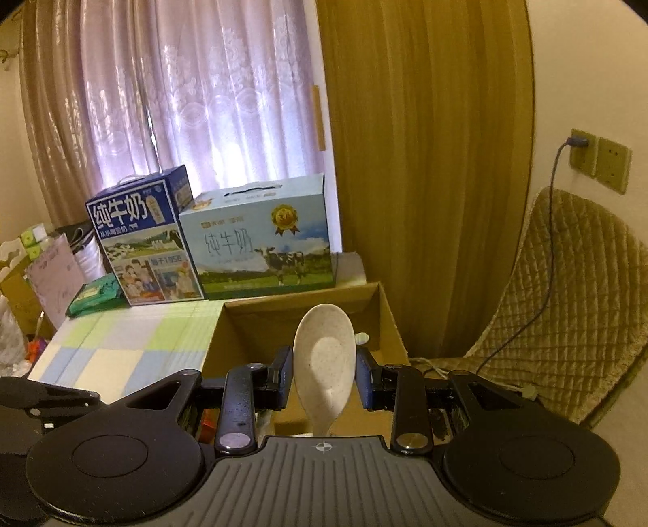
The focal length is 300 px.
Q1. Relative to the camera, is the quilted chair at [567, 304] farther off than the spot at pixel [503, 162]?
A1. Nope.

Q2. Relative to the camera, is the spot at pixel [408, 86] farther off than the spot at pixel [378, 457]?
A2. Yep.

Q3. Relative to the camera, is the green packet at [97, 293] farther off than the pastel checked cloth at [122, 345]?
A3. Yep.

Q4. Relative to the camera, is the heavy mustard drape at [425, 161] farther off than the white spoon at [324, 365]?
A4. Yep.

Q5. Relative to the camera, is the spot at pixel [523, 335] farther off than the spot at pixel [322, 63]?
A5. Yep.

